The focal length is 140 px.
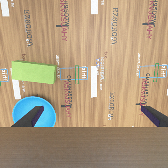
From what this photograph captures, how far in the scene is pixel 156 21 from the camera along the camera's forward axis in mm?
330

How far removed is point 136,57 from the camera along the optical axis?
349mm

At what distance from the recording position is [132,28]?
332 millimetres

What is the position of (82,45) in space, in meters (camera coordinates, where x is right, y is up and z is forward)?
(-0.005, 0.095, 0.336)

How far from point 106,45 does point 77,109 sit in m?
0.184

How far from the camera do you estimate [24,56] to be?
335 mm

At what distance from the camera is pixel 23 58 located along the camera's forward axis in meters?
0.336

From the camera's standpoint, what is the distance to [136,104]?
38.2 cm

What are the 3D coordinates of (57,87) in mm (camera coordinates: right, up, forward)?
(-69, -11, 359)

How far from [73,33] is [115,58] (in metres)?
0.122

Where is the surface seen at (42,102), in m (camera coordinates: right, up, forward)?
(-0.111, -0.049, 0.359)

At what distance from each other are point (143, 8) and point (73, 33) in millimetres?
172

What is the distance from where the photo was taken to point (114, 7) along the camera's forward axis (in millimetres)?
318

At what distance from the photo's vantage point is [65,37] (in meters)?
0.329

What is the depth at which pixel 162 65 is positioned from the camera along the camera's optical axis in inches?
14.08

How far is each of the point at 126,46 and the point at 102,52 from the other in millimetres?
60

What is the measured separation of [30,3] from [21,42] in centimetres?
9.0
